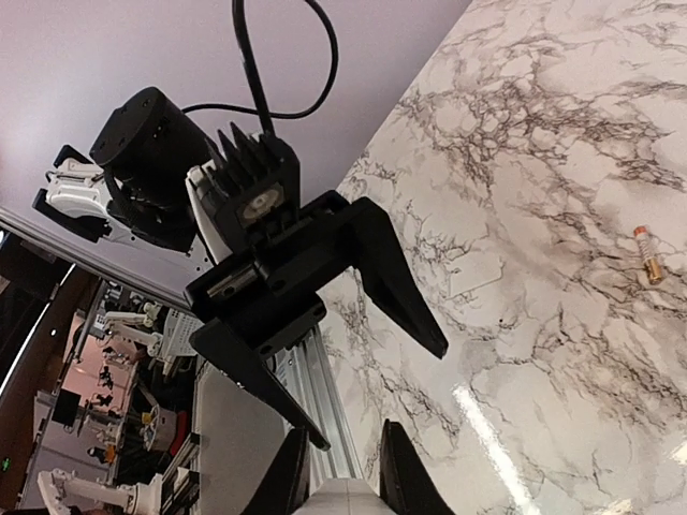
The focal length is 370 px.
Who's closer to the camera, point (x=165, y=338) or point (x=595, y=250)?
Point (x=595, y=250).
Who's closer to the camera, point (x=527, y=232) or point (x=260, y=231)?
Point (x=260, y=231).
Who's closer to the camera, point (x=593, y=233) or point (x=405, y=264)?
Point (x=405, y=264).
Give me the range from the camera to point (x=498, y=103). I need it in centimeters. Round it.
Approx. 40cm.
Determine the distance from point (x=405, y=264) to point (x=527, y=232). I need it in centimeters. Round it.
Approx. 19cm.
Tell me the distance between point (x=165, y=338) and point (x=260, y=231). I need it in centimeters. Round it.
Approx. 113cm.
